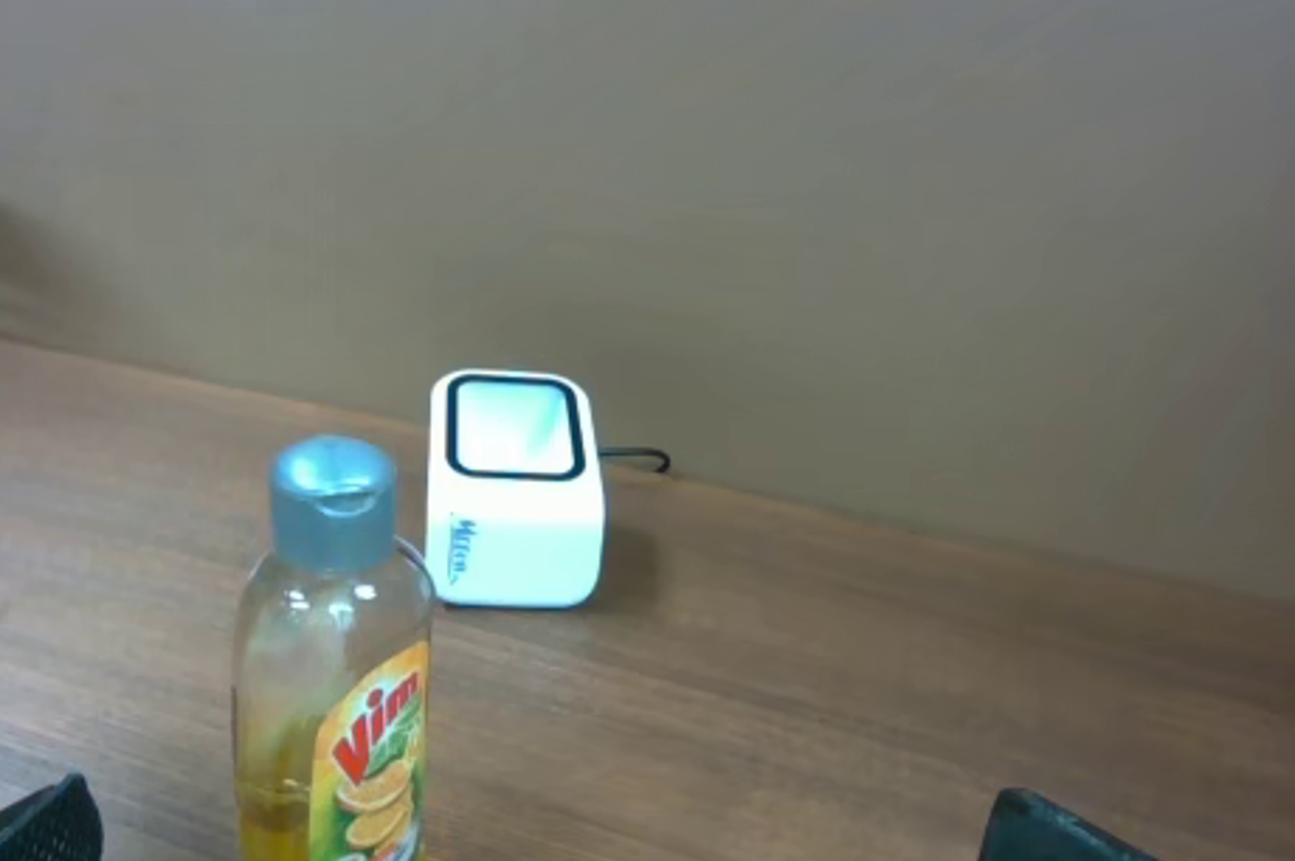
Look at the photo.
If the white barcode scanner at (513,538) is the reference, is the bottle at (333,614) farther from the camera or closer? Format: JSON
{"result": "closer"}
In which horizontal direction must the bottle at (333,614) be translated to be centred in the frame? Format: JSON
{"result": "right"}
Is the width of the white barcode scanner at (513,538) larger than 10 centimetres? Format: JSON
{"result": false}
